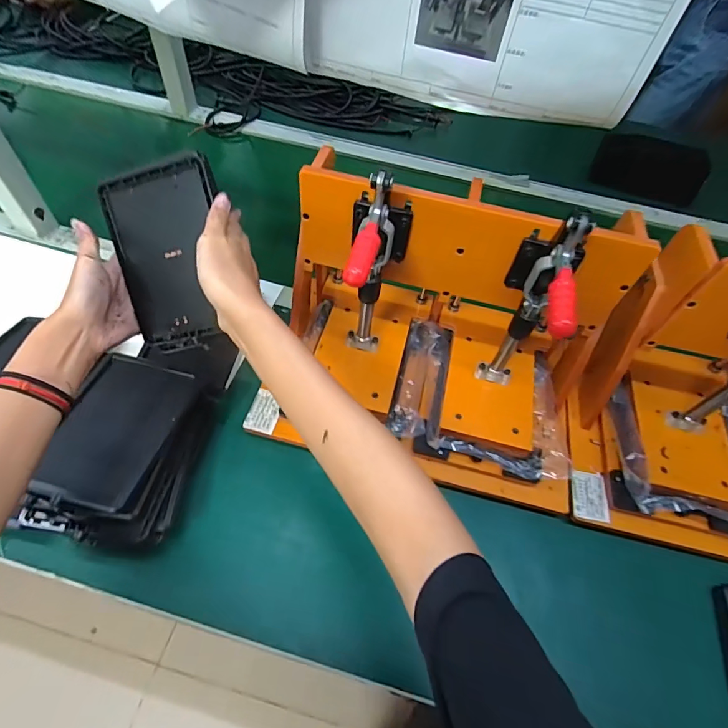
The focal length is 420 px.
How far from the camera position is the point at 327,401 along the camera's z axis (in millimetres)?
304

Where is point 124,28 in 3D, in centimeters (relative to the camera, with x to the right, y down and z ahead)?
(-59.9, -83.9, 105.9)

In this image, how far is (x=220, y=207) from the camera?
38.5 cm

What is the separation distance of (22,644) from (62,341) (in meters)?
1.001

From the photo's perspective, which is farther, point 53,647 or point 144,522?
point 53,647

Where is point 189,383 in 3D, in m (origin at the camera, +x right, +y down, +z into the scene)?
(-0.190, 0.021, 0.460)

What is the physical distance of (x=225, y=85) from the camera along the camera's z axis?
0.959 metres

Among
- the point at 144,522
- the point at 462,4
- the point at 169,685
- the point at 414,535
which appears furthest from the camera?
the point at 169,685

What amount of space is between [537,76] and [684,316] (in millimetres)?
293

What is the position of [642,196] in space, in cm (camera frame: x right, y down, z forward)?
(56.7, -34.0, 86.1)

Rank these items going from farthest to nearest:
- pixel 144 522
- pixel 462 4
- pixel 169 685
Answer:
1. pixel 169 685
2. pixel 144 522
3. pixel 462 4

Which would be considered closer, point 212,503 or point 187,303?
point 187,303

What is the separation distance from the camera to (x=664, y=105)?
1.185 m

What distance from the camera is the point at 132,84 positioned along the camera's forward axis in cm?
100.8

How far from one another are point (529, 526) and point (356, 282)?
0.339m

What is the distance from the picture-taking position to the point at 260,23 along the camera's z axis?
36.7cm

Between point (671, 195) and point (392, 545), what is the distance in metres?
0.937

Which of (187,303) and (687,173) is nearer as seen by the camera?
(187,303)

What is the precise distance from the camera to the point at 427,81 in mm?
389

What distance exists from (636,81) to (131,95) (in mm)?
991

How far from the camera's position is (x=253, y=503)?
49.2 centimetres

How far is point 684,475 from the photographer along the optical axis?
1.470ft

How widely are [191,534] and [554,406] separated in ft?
1.461
